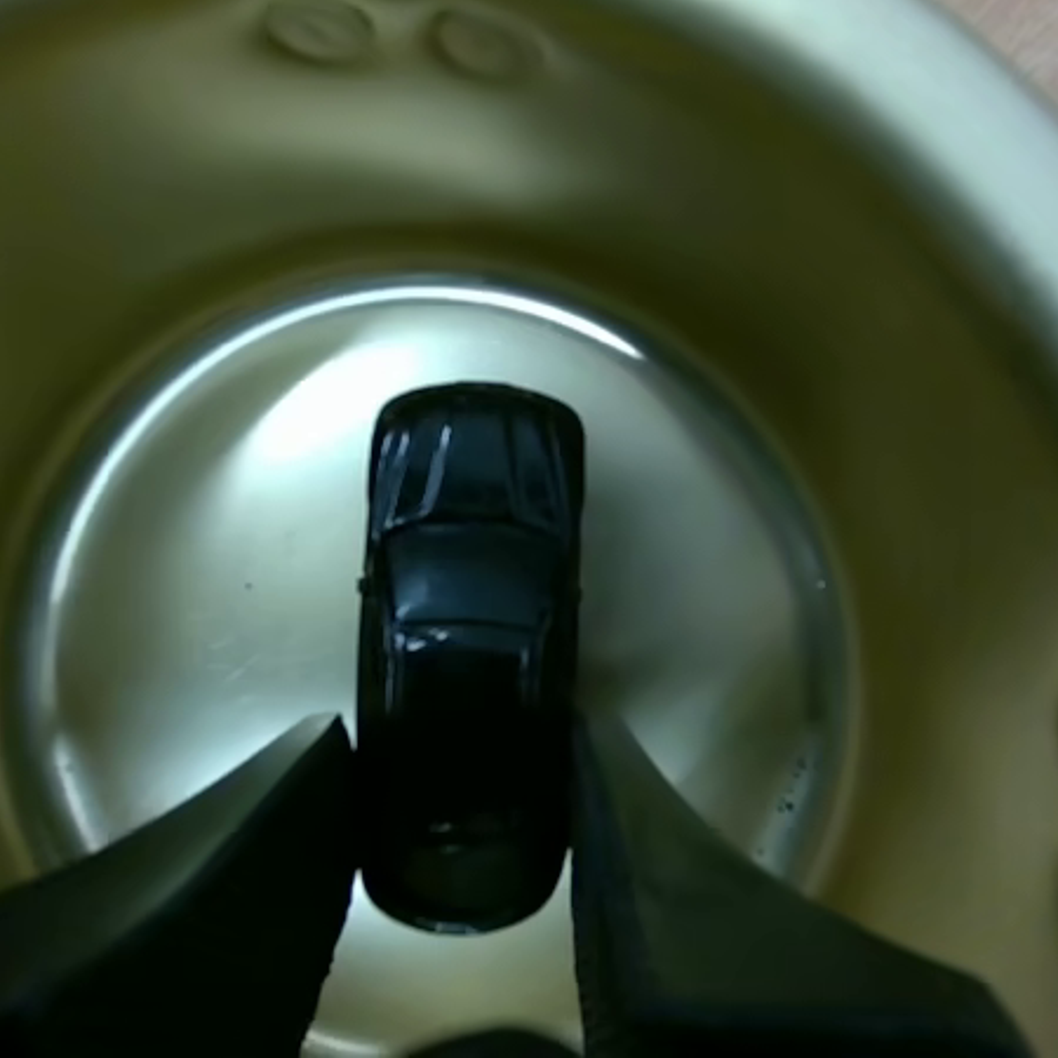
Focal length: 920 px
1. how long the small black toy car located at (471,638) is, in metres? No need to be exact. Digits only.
0.07
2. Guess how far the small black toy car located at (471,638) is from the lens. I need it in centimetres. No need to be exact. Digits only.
10
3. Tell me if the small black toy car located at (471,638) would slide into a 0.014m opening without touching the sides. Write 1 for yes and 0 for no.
0
